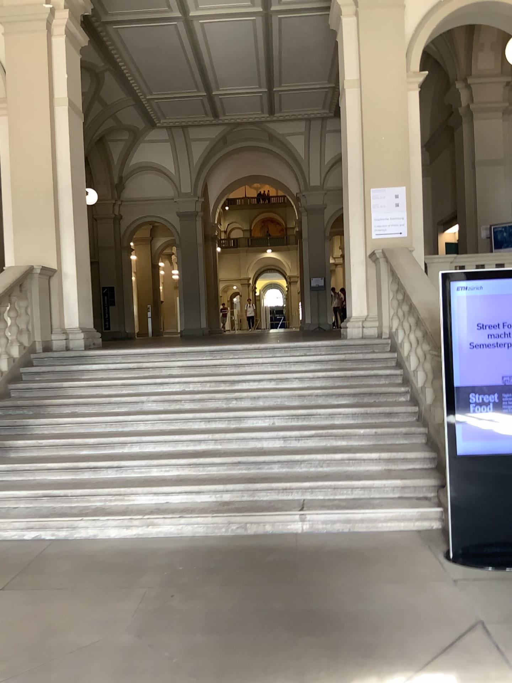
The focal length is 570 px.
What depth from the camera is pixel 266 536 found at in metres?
4.07

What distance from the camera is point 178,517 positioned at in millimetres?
4359

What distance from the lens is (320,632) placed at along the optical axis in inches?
111

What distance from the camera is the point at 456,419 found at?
3680mm

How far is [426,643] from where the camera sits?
2689mm

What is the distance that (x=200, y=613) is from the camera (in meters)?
3.03

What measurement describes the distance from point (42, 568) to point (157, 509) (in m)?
0.94

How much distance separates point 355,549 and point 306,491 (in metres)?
0.67

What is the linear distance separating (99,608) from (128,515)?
123 cm

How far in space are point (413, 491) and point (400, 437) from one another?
0.66 metres

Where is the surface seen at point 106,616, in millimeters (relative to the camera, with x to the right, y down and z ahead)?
(-793, 1510, 3051)

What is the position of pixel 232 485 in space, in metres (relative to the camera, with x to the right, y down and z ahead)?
(-0.18, 1.19, 4.47)

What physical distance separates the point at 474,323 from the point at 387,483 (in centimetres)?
154

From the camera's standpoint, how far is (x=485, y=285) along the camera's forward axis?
356 cm

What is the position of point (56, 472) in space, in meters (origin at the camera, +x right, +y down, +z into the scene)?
(-1.62, 1.13, 4.65)

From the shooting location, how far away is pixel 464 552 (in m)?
3.51

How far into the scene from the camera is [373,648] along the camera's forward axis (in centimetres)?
266
